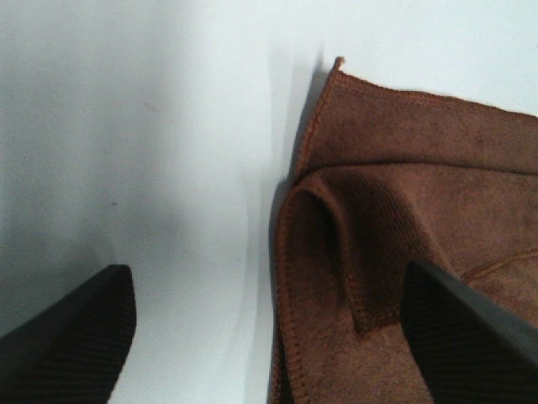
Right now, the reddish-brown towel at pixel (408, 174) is 8.5 cm from the gripper tips.
